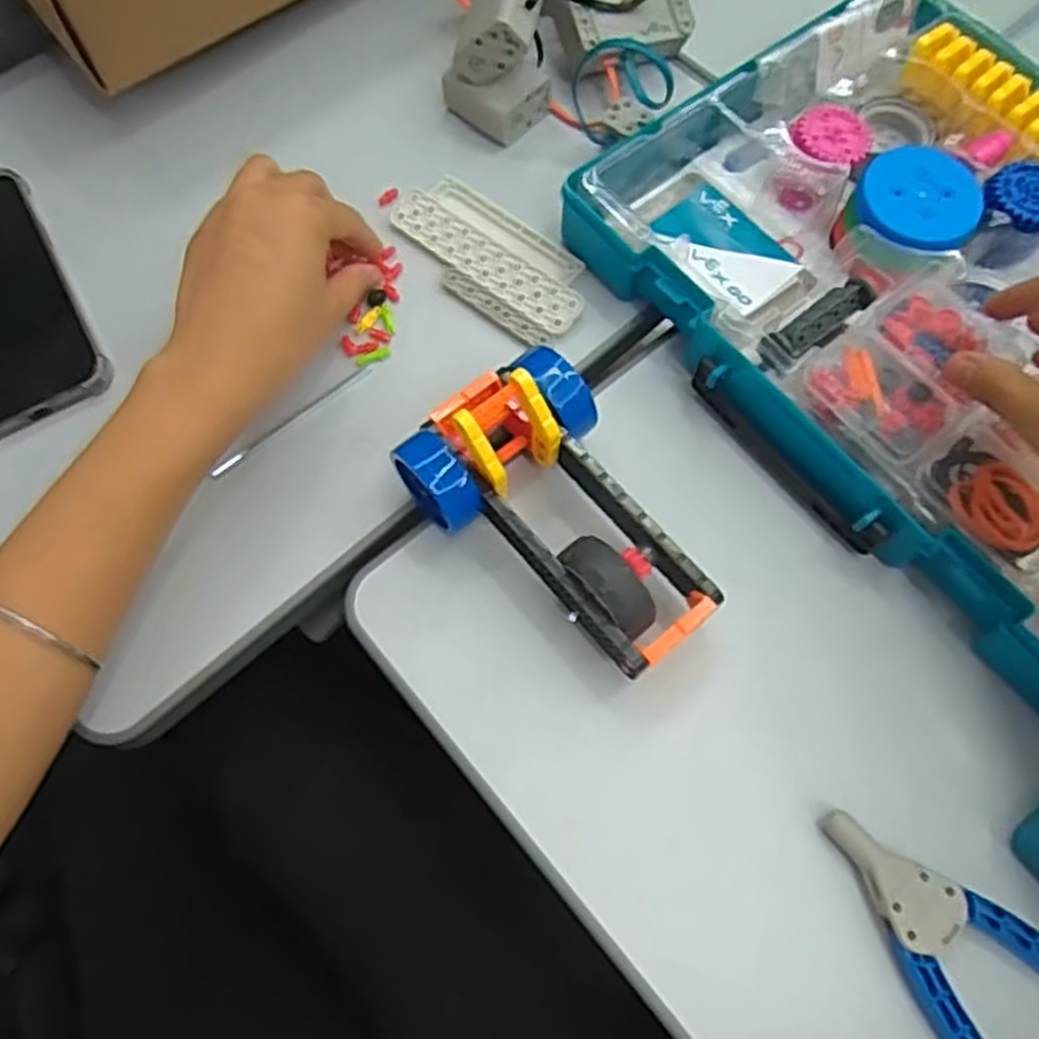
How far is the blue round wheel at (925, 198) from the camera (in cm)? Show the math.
Edge pixels: (850, 200), (984, 200)
Actual span ≈ 6.8 cm
Apparent span = 984 - 850 = 134 px
Focal length ≈ 810 px
Distance from the camera = focal length · actual span / apparent span = 810 · 6.8 / 134 = 41.1 cm
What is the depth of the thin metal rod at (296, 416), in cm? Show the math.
Edge pixels: (209, 477), (367, 365)
Actual span ≈ 10.0 cm
Apparent span = √((367 - 209)² + (477 - 365)²) = 194 px
Distance from the camera = focal length · actual span / apparent span = 810 · 10.0 / 194 = 41.8 cm
